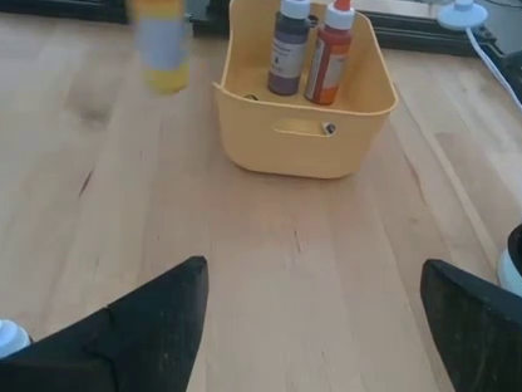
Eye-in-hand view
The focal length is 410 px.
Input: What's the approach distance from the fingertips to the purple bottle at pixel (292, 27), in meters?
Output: 0.306 m
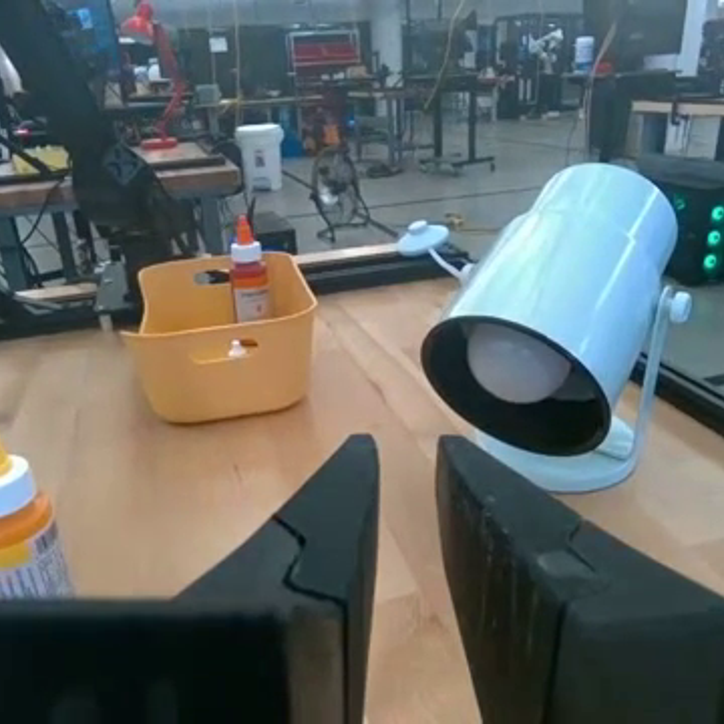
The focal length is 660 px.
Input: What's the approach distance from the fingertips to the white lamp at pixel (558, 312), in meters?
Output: 0.215 m
